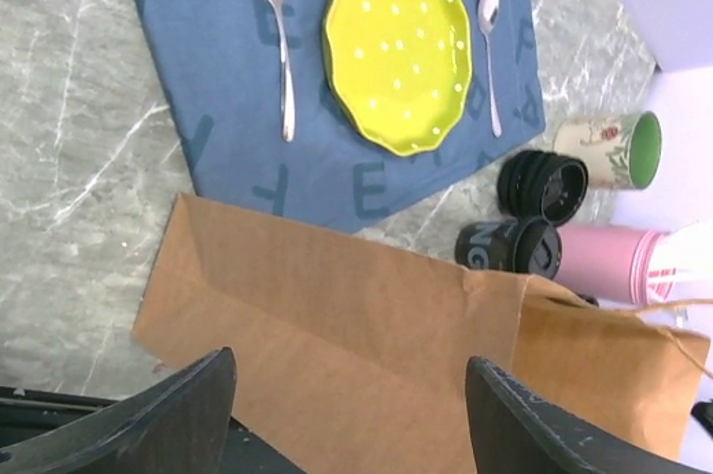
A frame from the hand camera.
<question>Which side of the image is free of the blue lettered cloth at (204, 13), right or left?
A. left B. right</question>
<answer>B. right</answer>
<question>Does the part of the blue lettered cloth at (204, 13) fall inside the left half of the frame?
A. yes B. no</question>
<answer>A. yes</answer>
